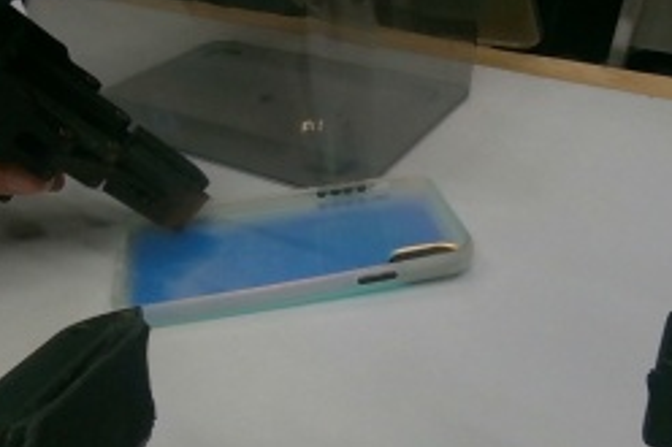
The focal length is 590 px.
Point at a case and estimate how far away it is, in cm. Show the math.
Pixel: (294, 250)
Opposite edges: (118, 278), (458, 221)
Size in the image = sqrt((458 - 118)^2 + (278 - 221)^2) = 345 px
True size: about 15.2 cm
Distance from the camera = focal length * true size / size in the image = 590 * 15.2 / 345 = 26.0 cm
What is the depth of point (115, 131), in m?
0.254
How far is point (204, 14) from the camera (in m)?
0.265
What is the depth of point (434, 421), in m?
0.191
